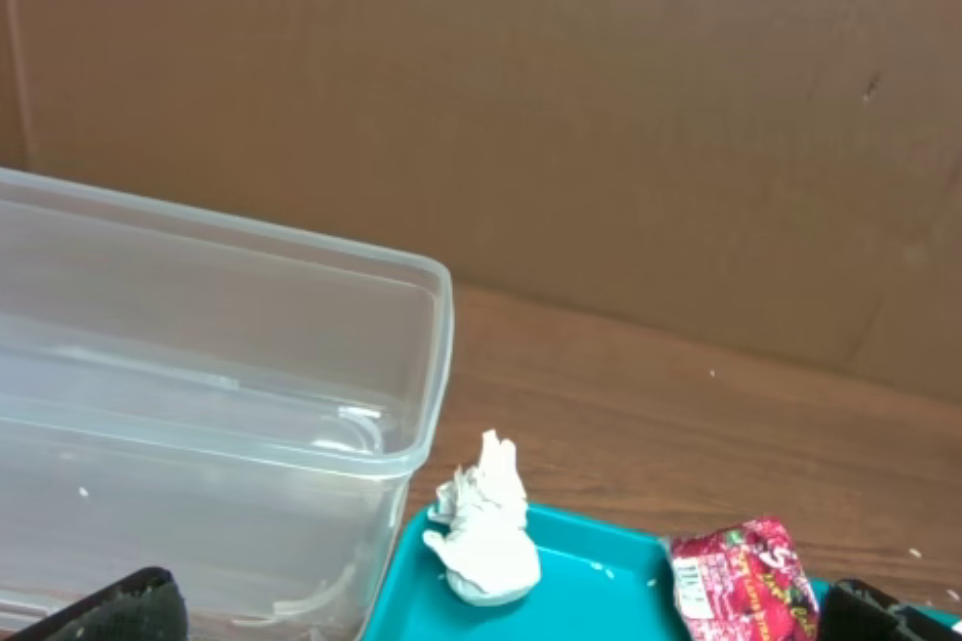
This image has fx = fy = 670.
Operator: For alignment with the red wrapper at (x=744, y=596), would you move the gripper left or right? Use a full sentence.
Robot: To reach the red wrapper at (x=744, y=596), the hand has to go right.
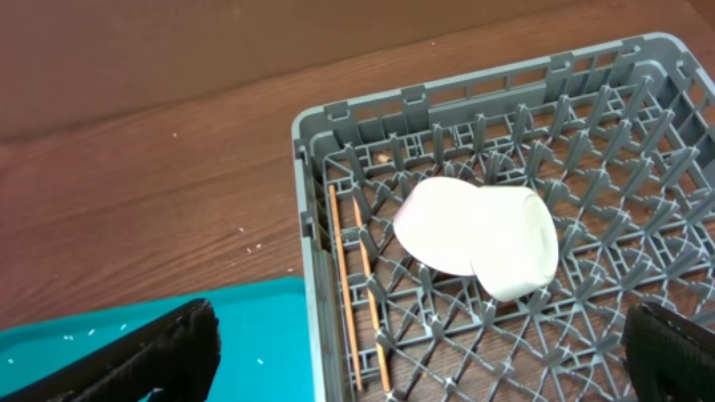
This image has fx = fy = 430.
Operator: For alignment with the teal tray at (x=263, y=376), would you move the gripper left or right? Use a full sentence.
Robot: To reach the teal tray at (x=263, y=376), the hand has to go left.
